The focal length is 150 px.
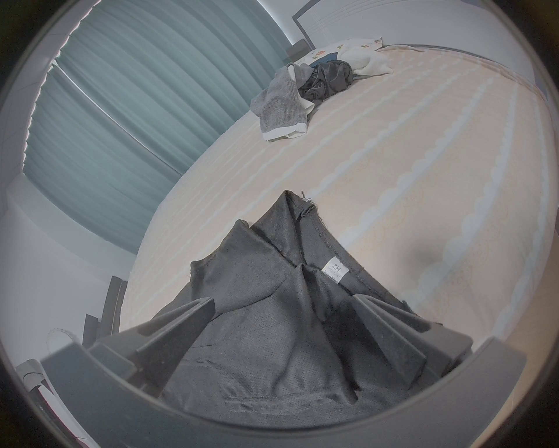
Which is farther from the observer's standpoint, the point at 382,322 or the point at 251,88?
the point at 251,88

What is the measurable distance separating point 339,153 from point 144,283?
736 millimetres

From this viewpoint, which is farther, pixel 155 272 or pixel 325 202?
pixel 155 272

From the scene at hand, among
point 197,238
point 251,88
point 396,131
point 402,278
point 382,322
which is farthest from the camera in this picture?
point 251,88

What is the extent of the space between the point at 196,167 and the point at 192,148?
66.1cm

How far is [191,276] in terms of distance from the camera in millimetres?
213

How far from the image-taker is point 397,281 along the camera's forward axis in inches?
3.73

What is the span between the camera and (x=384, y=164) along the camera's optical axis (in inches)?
5.89

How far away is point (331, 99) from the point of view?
315 mm

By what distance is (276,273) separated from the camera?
0.147m

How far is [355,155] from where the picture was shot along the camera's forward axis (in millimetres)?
181

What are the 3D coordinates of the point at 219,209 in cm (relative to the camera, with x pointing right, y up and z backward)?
(-13.2, 3.4, -32.3)

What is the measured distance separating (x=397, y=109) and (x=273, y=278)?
1.064ft

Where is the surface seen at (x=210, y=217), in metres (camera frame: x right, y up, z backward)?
(-0.160, 0.015, -0.331)

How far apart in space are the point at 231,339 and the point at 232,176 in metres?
0.357

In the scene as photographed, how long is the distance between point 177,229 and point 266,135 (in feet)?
1.326

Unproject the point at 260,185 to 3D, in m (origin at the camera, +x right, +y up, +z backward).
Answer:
(-0.035, 0.072, -0.273)

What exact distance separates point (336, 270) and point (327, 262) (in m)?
0.012

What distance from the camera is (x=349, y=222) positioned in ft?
0.474

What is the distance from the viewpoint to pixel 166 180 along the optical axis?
1.402 m

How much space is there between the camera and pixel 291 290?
4.85 inches

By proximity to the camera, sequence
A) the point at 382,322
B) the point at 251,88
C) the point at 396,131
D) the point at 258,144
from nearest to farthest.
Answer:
the point at 382,322 → the point at 396,131 → the point at 258,144 → the point at 251,88

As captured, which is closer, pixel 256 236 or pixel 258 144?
pixel 256 236
